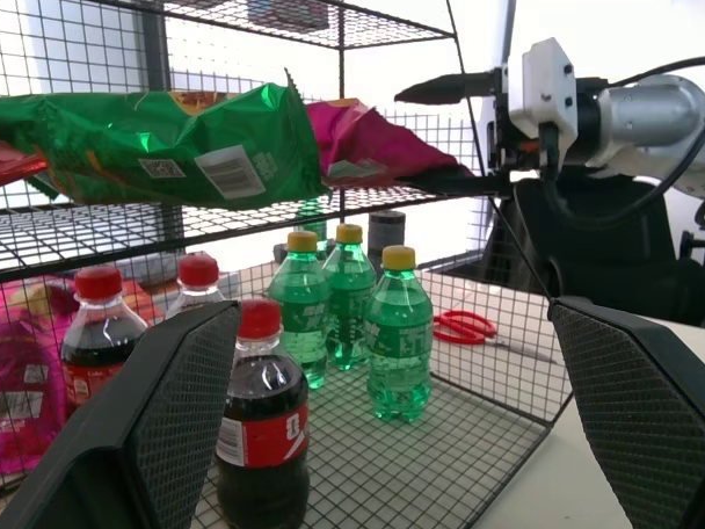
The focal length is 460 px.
Measured from the camera, the closer of the point at (673, 415) and the point at (498, 519) is the point at (673, 415).
The point at (673, 415) lies at a distance from the point at (399, 248) of about 327 millimeters.
The point at (498, 519) lies at a distance from the point at (152, 98) of about 327 millimeters.
The point at (97, 158) appears at a camera distance of 194 millimeters.
